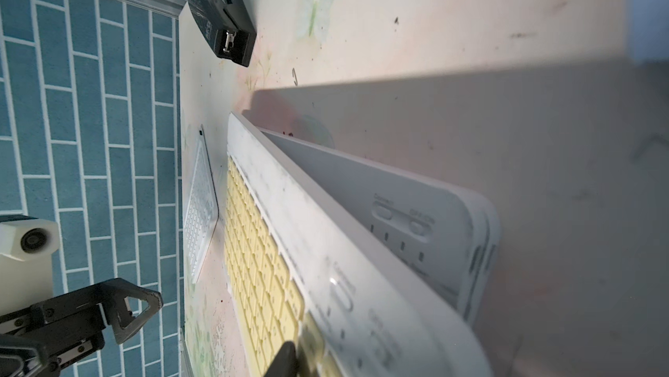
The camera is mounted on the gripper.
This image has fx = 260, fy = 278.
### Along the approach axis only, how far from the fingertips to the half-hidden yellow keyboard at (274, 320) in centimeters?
1.7cm

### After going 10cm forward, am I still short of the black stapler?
yes

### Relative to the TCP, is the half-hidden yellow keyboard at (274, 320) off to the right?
no

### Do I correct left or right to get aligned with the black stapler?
left

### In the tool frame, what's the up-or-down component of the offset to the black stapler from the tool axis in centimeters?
11.6cm up

